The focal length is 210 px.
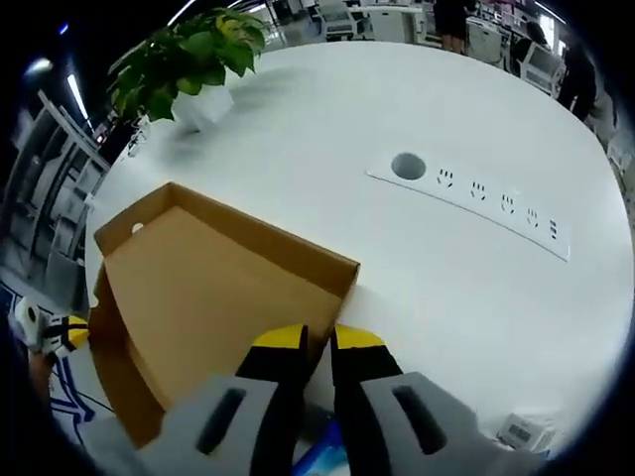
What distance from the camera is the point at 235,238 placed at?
205 millimetres

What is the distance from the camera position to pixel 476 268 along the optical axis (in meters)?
0.15

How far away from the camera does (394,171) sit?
0.710 ft

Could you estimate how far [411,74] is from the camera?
307mm

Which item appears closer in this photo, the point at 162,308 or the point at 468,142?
the point at 162,308

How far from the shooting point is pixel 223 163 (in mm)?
308

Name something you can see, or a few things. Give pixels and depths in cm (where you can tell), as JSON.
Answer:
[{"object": "lid", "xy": [198, 288], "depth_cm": 17.7}, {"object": "socket strip", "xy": [476, 198], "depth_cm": 17.6}, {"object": "small white box", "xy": [526, 431]}]

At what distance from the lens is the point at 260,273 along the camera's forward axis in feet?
0.60

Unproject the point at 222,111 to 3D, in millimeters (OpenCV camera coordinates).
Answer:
(-227, -293, 397)

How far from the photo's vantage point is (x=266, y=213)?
0.24m

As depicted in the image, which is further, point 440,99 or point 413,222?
point 440,99

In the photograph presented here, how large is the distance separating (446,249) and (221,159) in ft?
1.16

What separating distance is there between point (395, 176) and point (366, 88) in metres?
0.22

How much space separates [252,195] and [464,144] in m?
0.29

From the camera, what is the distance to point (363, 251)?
0.19m

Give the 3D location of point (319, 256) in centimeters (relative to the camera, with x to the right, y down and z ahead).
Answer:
(0.1, 1.6, 15.1)

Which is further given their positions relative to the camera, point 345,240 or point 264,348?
point 345,240

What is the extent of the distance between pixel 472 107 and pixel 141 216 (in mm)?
560
